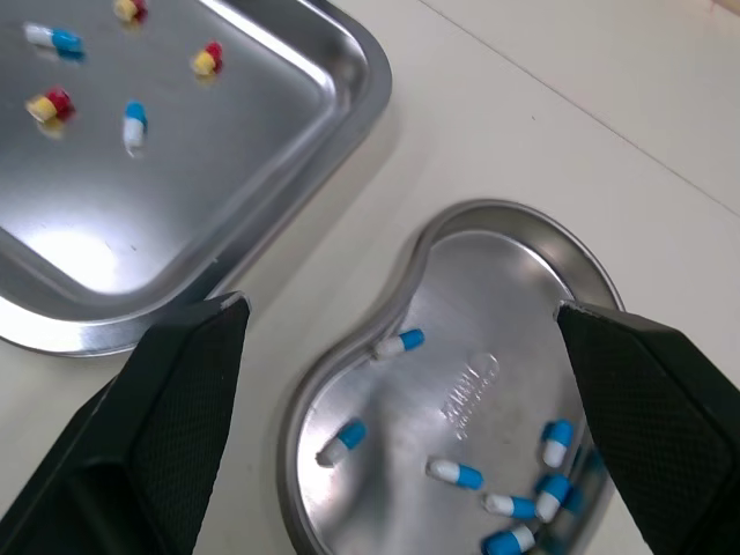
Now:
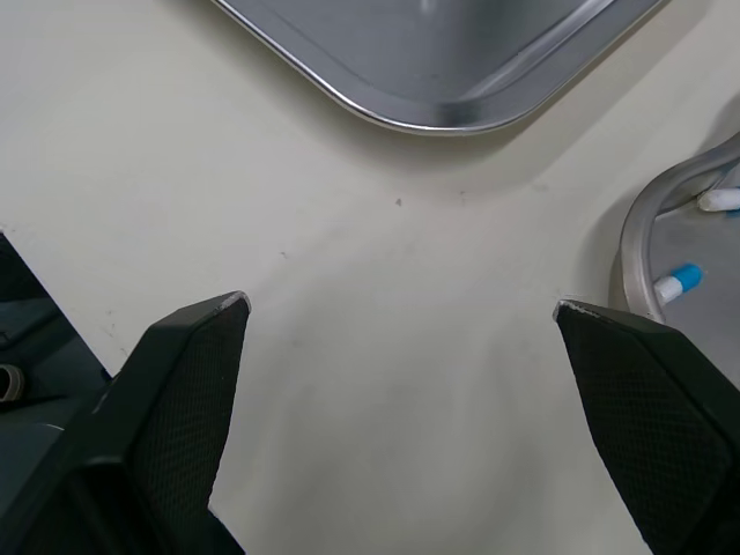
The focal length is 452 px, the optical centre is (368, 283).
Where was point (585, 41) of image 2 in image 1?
[261, 225]
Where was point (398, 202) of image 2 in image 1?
hidden
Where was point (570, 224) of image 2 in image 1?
[261, 400]
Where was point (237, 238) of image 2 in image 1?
out of view
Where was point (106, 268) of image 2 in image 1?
out of view
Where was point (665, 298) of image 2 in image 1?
[332, 466]
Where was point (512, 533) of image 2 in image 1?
out of view
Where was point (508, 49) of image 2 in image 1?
[210, 210]
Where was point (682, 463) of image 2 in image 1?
on the gripper
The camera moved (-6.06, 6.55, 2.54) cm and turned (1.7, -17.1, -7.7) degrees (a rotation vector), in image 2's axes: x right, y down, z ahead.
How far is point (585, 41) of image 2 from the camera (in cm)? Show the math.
Same point in image 1: (261, 225)
Lens distortion: small
Corrected for the turn = (261, 225) rotated by (-1.7, 17.1, 7.7) degrees = (405, 235)
Parallax in y = 235 − 41 = 194 px
Pixels from centre = 235 − 283 = -48 px
Depth = (focal length × move down − pixels from centre × move ahead) / parallax = (452 × 6.55 − (-48) × 2.54) / 194 = (2960.6 − (-121.92)) / 194 = 3082.52 / 194 = 15.9 cm
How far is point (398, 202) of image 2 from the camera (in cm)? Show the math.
Same point in image 1: hidden, so can't triangulate
Depth by eye ≈ 14.9 cm
